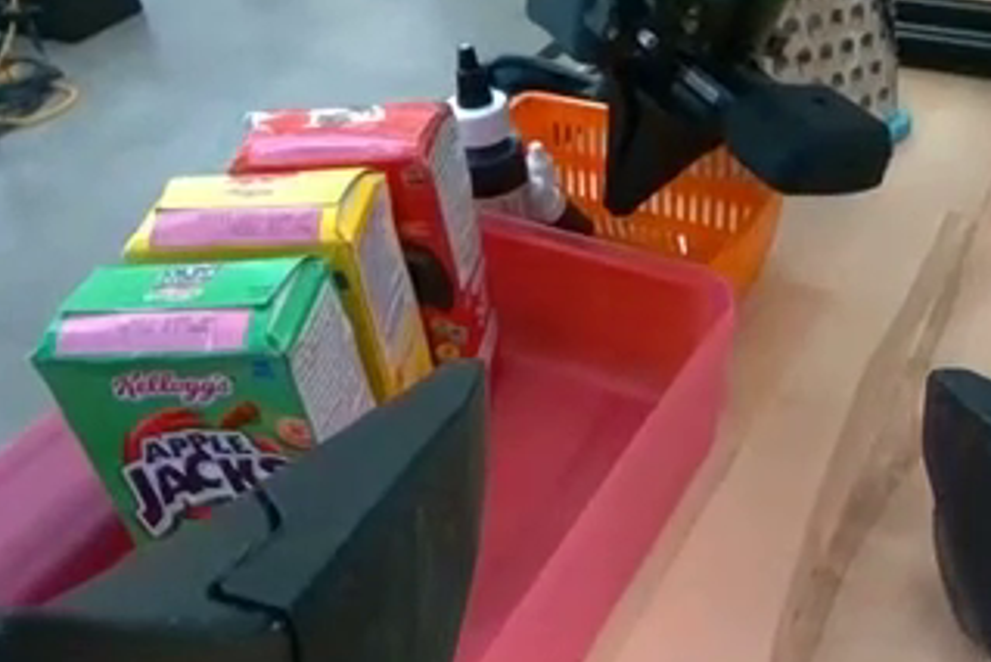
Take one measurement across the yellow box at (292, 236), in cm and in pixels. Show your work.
Real span: about 8.7 cm
Opposite edges: (185, 177), (418, 307)
Apparent span = sqrt((418 - 185)^2 + (307 - 177)^2) = 267 px
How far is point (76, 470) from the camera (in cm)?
34.5
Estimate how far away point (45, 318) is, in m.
1.919
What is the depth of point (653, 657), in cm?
31.4
